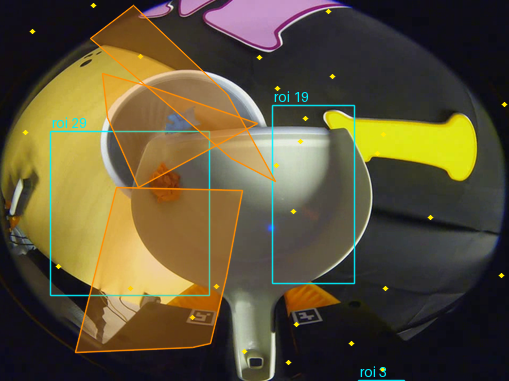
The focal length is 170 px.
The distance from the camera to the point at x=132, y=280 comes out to 31.1 cm.
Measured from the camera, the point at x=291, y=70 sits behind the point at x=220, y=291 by 9.5 cm.
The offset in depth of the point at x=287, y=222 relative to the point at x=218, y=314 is 9.2 cm.
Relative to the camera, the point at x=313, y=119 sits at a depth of 25.3 cm.
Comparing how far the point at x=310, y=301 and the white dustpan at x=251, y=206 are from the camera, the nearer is the point at x=310, y=301.
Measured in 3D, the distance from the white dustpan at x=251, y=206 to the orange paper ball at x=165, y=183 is 8.8 cm.
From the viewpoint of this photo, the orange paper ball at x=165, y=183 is 14.5 cm away.
